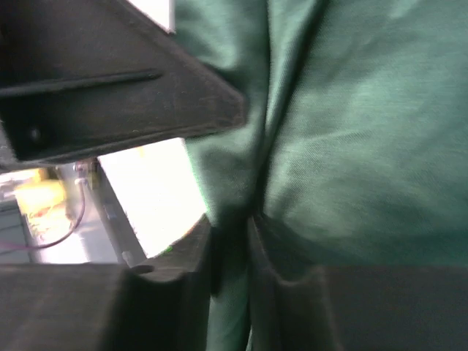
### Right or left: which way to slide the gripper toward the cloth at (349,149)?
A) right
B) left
A) right

